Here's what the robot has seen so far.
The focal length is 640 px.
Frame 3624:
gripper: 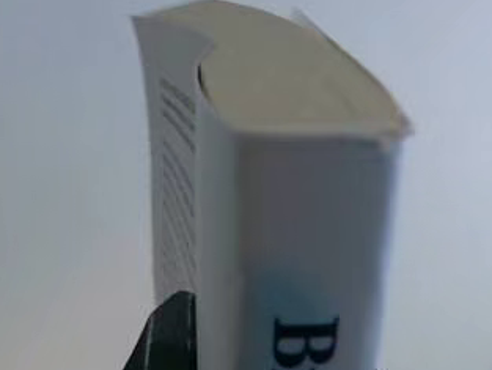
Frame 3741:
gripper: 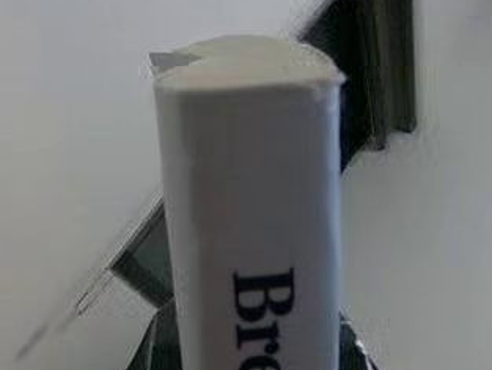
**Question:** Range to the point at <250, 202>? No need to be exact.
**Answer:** 6 centimetres

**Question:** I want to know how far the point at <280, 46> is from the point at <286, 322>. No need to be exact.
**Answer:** 3 centimetres

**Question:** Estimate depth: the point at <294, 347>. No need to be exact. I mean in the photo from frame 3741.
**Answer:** 6 centimetres

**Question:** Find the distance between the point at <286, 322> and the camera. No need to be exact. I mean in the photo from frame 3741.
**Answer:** 6 centimetres

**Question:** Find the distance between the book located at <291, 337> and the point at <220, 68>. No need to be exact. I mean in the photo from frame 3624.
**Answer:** 3 centimetres

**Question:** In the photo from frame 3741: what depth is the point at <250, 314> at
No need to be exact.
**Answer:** 6 centimetres

